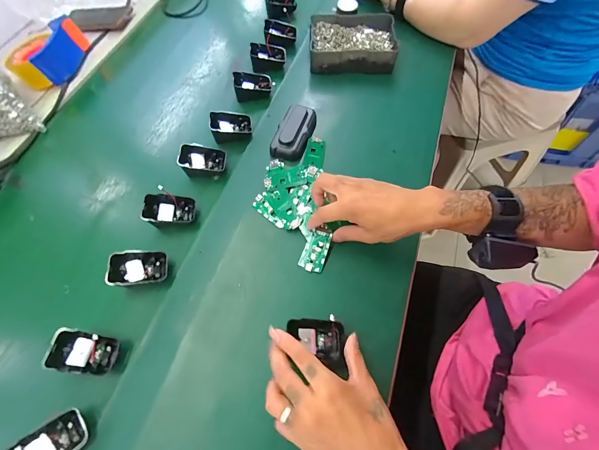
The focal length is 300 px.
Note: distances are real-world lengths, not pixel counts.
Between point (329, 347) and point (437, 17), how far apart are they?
2.131ft

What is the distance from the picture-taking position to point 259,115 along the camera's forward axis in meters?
0.58

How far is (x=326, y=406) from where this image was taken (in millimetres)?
263

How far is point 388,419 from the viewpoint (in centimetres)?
27.3

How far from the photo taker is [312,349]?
34.8 cm

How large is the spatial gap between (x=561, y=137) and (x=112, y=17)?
1.56 metres

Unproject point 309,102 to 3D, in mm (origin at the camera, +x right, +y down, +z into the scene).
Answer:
(19, -224, 547)

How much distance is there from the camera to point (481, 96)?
71.2 centimetres

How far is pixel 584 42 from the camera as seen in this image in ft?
1.89

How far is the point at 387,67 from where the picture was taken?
22.10 inches

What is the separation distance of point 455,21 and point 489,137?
1.039 feet

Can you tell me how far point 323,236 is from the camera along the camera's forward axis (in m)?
0.41

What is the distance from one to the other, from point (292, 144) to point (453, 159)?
654 millimetres

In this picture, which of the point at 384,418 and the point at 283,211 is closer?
the point at 384,418

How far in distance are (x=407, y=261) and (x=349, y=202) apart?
136mm

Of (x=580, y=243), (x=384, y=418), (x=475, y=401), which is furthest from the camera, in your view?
(x=475, y=401)

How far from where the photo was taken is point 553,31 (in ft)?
1.86

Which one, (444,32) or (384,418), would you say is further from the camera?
(444,32)

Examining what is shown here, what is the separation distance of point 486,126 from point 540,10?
0.805 ft

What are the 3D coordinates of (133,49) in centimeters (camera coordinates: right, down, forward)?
(-39.2, -41.3, 70.6)

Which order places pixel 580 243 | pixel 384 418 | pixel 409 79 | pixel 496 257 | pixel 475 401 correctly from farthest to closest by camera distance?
pixel 409 79 → pixel 475 401 → pixel 580 243 → pixel 496 257 → pixel 384 418

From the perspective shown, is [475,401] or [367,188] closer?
[367,188]

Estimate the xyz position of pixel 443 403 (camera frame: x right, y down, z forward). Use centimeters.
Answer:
(21.8, 27.0, 45.2)
